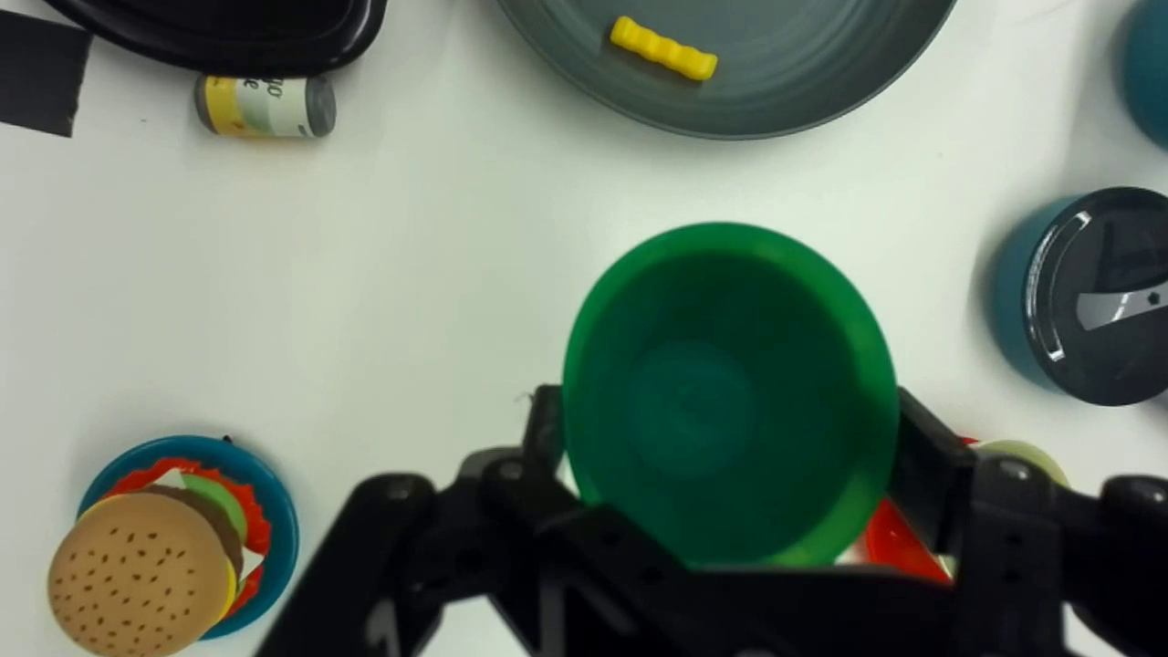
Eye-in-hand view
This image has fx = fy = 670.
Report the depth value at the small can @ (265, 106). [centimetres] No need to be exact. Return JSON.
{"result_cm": 29}
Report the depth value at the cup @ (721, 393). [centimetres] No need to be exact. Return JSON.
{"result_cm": 19}
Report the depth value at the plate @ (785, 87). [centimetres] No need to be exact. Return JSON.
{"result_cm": 34}
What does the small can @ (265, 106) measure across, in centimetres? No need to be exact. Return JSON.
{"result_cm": 3}
